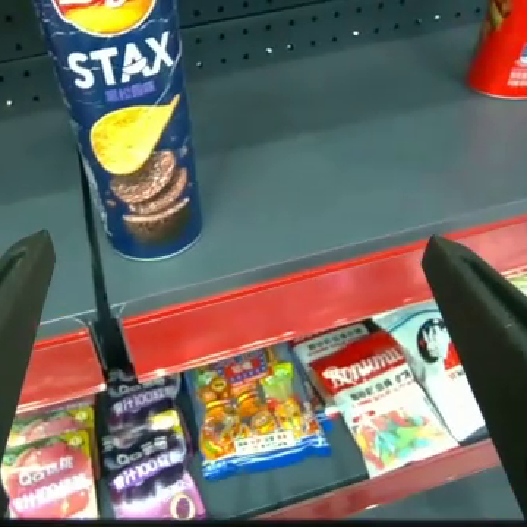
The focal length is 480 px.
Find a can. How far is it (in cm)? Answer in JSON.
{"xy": [113, 38], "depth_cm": 21.0}
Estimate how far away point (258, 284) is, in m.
0.28
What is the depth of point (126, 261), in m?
0.31
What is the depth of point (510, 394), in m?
0.09
